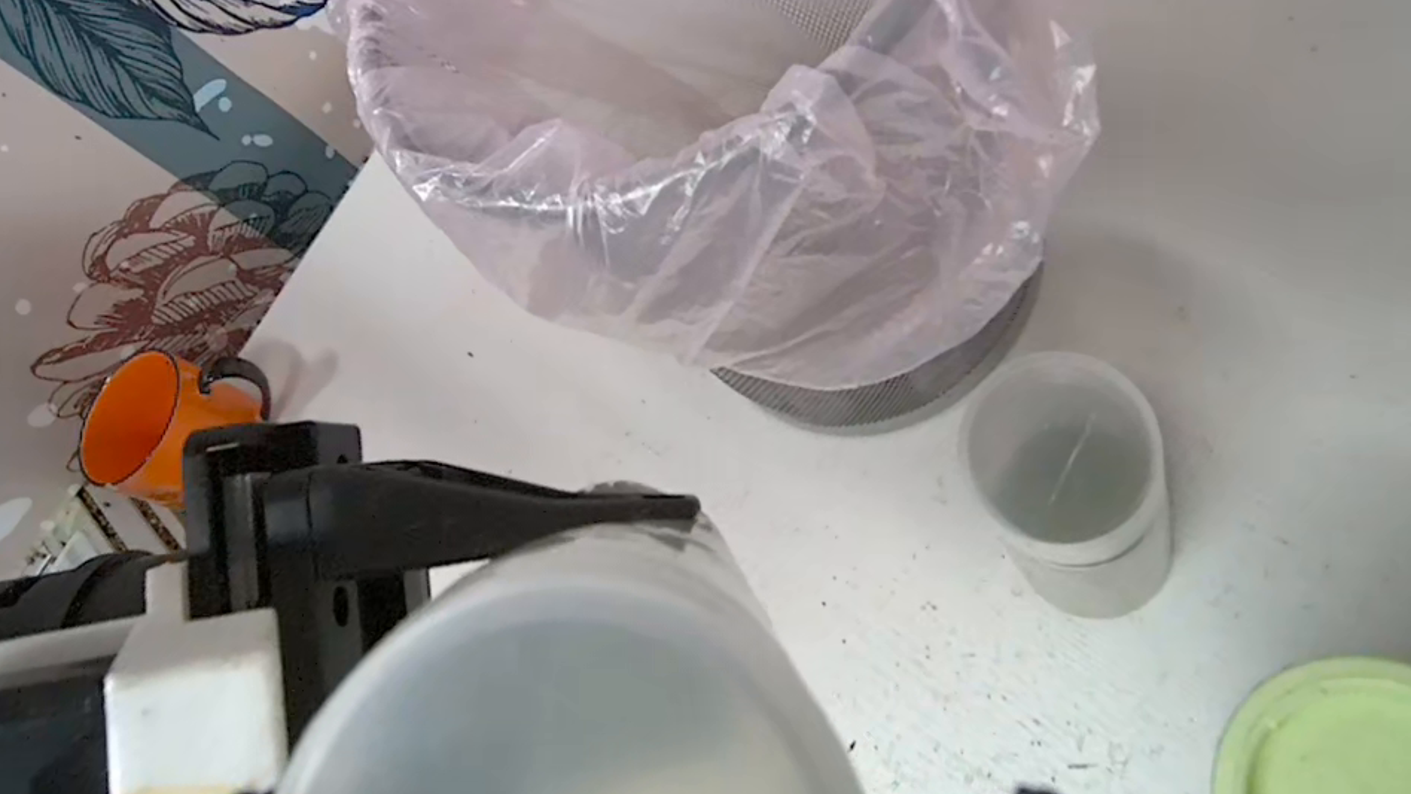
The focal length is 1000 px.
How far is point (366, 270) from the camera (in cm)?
73.3
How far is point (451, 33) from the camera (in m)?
0.396
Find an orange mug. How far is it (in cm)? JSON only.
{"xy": [160, 401], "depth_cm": 66.3}
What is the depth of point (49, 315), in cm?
72.0
